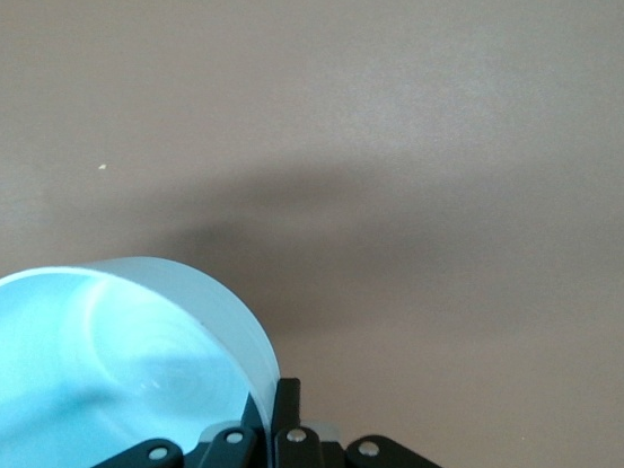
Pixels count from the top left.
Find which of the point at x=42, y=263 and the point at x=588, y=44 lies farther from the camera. point at x=42, y=263
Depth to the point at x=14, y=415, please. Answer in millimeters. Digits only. 148
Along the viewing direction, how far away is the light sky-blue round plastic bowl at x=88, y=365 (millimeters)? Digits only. 171
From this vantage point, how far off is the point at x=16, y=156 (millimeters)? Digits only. 335
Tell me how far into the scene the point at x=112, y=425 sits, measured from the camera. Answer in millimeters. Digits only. 174
